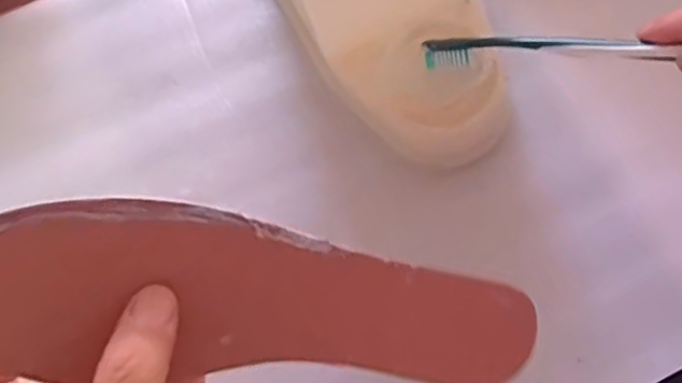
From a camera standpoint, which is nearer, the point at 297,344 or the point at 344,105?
the point at 297,344

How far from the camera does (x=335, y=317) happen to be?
11.39 inches

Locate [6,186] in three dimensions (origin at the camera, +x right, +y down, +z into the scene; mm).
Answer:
(-193, -6, 441)

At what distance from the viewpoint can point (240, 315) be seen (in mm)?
284

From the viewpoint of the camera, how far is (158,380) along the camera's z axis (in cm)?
26.3

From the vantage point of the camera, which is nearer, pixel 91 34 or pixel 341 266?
pixel 341 266

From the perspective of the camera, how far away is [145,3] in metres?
0.470

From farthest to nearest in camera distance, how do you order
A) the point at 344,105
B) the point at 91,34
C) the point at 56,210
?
the point at 91,34, the point at 344,105, the point at 56,210

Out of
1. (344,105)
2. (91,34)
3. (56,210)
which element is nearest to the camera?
(56,210)

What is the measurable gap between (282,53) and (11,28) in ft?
0.620

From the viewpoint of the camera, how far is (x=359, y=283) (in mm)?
289

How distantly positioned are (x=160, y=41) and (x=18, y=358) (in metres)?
0.243

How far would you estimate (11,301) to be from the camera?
26.8 cm

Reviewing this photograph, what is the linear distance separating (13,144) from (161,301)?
0.233 m

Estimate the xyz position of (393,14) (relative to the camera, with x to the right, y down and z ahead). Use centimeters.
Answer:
(2.9, -9.6, 35.9)

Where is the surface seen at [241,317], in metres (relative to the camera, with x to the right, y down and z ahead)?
(-0.037, 0.047, 0.284)

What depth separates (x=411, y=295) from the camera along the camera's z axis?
11.62 inches

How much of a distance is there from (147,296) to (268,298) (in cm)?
4.4

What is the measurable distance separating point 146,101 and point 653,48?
0.306 m

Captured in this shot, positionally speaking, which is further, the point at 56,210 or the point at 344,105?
the point at 344,105

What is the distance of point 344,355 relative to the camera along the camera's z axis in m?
0.295

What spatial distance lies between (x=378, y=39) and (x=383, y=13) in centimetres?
1.5

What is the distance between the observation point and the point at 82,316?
274mm
